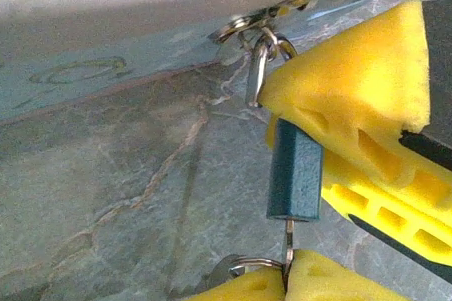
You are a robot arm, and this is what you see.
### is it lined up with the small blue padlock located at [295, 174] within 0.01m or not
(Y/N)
N

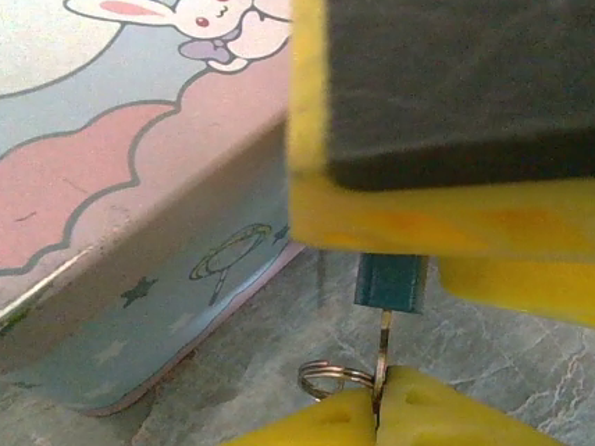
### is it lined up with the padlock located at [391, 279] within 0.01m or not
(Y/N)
N

